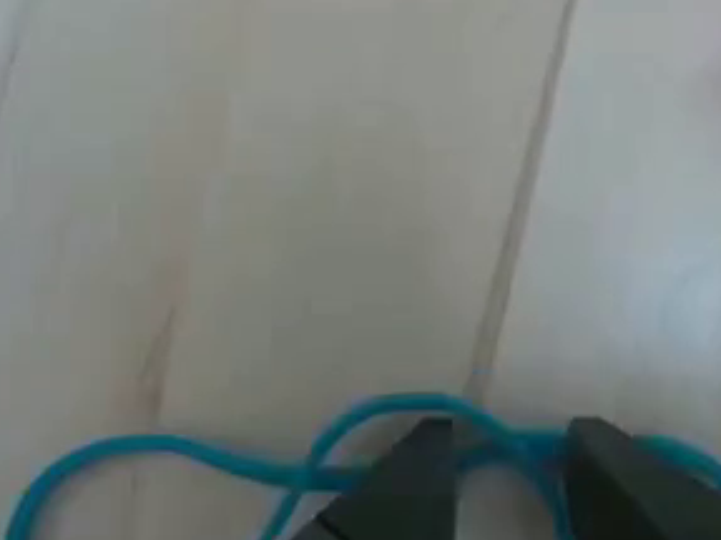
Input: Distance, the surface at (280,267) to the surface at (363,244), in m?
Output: roughly 0.011 m
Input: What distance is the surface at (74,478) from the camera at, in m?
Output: The depth is 0.111 m.
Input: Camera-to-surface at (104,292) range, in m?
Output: Roughly 0.111 m from the viewpoint.
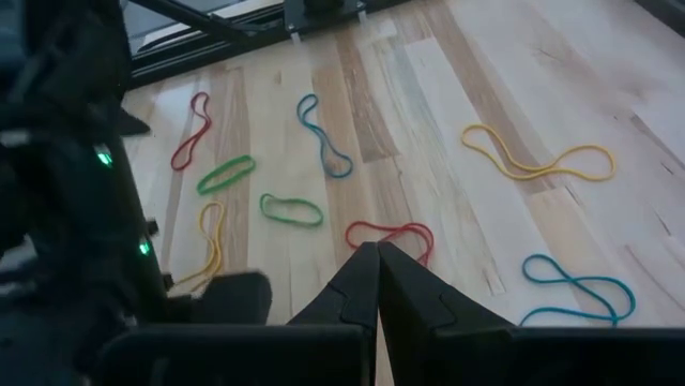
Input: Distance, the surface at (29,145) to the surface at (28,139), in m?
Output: roughly 0.003 m
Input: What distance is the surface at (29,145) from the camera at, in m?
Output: The depth is 0.164 m.
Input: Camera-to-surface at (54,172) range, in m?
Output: Roughly 0.175 m from the viewpoint.
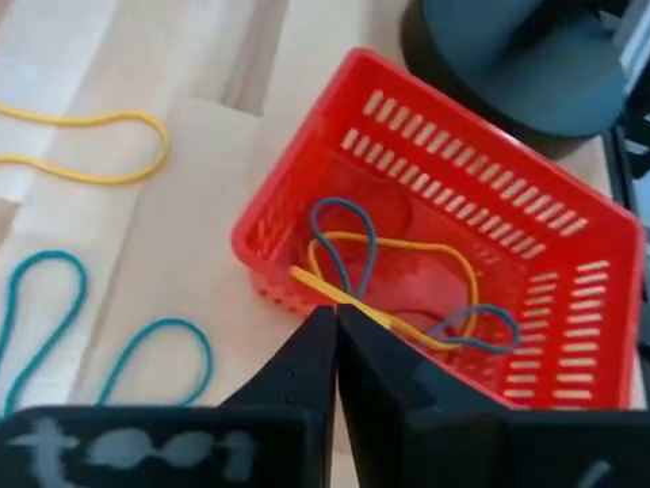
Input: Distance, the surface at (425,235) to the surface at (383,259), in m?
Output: roughly 0.030 m
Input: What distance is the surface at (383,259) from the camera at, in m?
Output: The depth is 0.218 m.
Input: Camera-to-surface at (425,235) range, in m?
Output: Roughly 0.232 m from the viewpoint.
